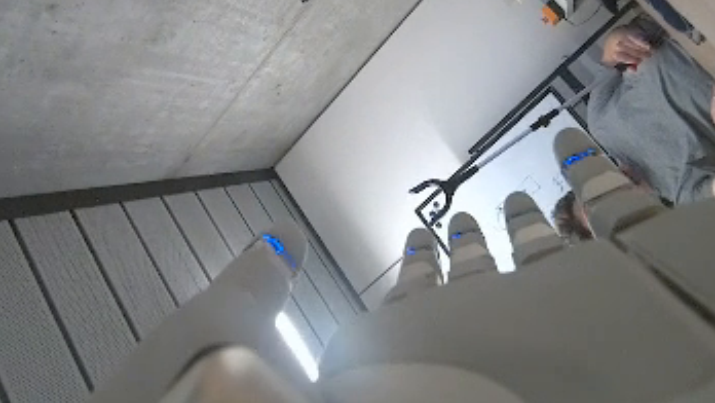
Query: Give me the depth of the spot at pixel (485, 58). (Unit: m)
Result: 2.19m.
Query: Could you estimate how much farther the spot at pixel (303, 97) is from the camera than the spot at pixel (247, 85) in m?
Result: 0.42m.
Query: I'd like the distance from the camera to the spot at pixel (323, 56). (Unit: m)
Result: 2.11m.
